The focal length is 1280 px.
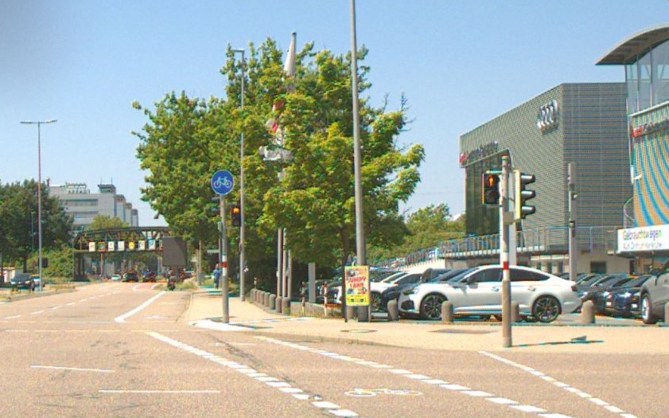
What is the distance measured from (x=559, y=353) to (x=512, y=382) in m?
5.42

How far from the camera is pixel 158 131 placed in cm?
6709

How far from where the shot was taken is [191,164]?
63.3m

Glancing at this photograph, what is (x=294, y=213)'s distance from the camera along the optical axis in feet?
113

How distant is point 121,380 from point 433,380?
3.93 m

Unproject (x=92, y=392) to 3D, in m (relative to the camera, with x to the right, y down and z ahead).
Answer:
(-2.78, 2.01, 14.56)

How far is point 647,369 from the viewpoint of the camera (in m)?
17.8

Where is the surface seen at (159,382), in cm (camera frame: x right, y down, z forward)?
(-215, 203, 1561)

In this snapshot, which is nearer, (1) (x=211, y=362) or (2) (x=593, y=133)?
(1) (x=211, y=362)

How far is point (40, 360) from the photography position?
63.9 ft

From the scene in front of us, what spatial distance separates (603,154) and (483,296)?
4645 cm

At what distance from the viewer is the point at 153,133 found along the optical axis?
66.1 metres

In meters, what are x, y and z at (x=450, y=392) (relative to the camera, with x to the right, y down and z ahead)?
(1.30, 1.99, 14.63)

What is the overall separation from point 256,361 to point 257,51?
4823cm

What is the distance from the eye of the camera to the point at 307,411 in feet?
41.9

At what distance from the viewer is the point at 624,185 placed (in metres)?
77.5

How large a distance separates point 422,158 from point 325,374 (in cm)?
1710

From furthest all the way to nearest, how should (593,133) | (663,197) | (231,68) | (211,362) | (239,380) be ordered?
(593,133) > (231,68) > (663,197) > (211,362) > (239,380)

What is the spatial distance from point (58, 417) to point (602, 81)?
68.7 metres

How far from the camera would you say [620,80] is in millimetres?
77700

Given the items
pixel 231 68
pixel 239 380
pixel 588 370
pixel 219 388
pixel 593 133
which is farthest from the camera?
pixel 593 133

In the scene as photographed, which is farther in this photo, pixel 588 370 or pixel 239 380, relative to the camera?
pixel 588 370

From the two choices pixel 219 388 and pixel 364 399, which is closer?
pixel 364 399
